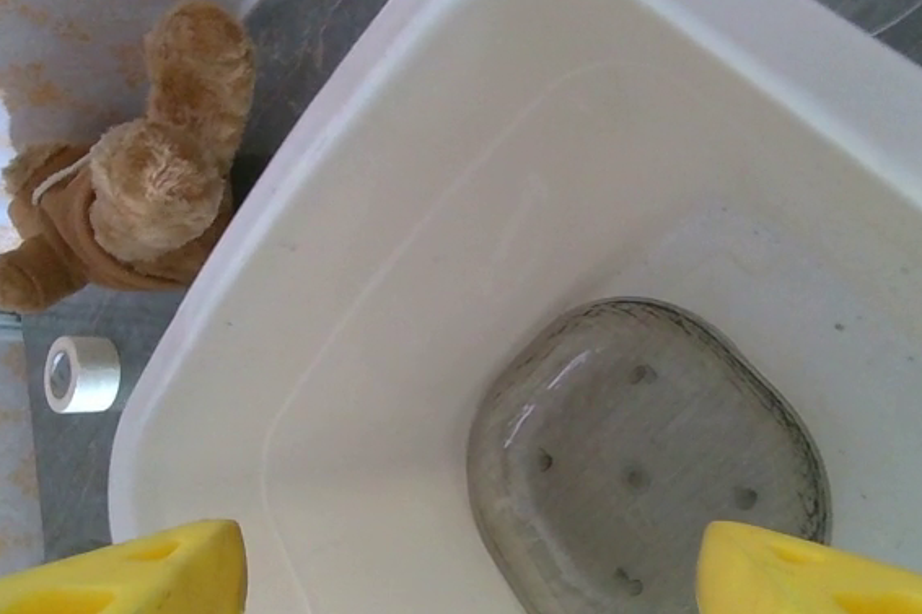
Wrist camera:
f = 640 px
Which answer, right or left, is the true side of the gripper where the teddy bear sits in the camera view?
left

To drag the teddy bear toward the middle of the image, which side of it do you hold, right or left?
right

